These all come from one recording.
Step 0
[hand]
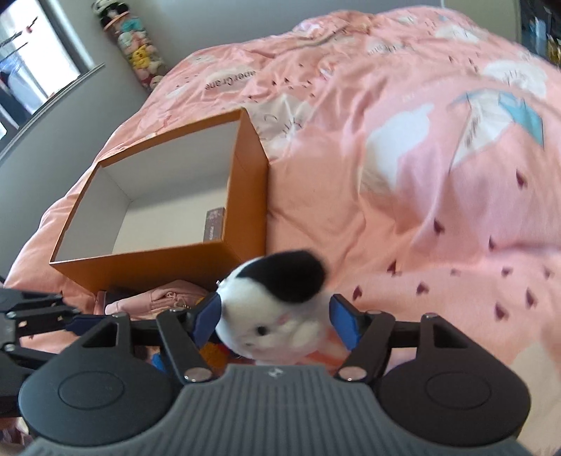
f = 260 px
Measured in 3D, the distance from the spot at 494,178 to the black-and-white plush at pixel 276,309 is 19.7cm.
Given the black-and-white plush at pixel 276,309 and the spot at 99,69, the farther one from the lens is the spot at 99,69.
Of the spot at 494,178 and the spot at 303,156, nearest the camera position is the spot at 494,178.
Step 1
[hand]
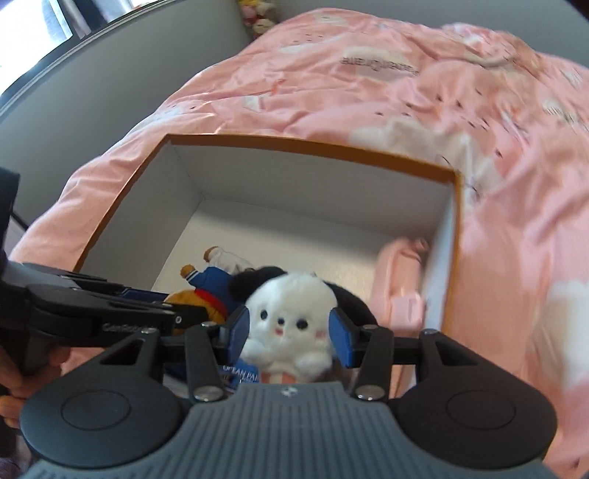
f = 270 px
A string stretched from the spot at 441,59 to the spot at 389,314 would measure 59.8cm.
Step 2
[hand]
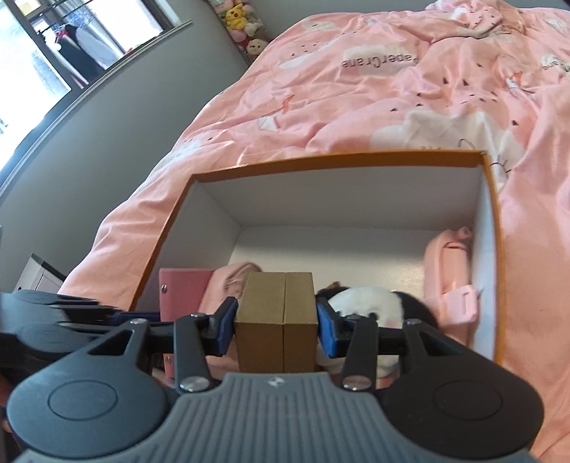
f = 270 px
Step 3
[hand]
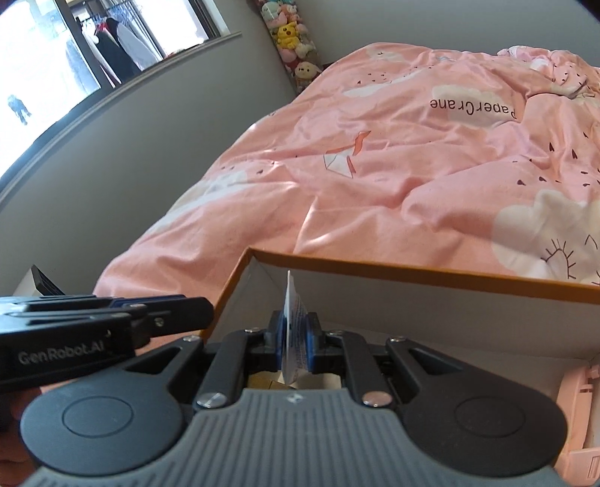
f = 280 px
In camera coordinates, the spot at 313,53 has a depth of 169.6cm.
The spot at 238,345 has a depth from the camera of 8.2cm.
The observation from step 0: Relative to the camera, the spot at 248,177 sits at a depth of 31.0cm.
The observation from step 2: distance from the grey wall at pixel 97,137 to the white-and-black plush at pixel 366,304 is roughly 155.4cm
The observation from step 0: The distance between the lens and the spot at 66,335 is 27.0cm.
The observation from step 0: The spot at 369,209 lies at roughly 31.1cm from the camera.
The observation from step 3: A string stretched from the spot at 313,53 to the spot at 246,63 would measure 51.6cm.
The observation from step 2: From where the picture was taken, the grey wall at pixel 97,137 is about 117.3cm away.
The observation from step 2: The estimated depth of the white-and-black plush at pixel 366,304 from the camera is 19.5cm.
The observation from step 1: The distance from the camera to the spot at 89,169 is 32.2cm.
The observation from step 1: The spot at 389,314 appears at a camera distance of 21.0cm.
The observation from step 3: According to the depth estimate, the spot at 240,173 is 43.1cm from the camera.
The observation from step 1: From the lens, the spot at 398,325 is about 19.7cm away.
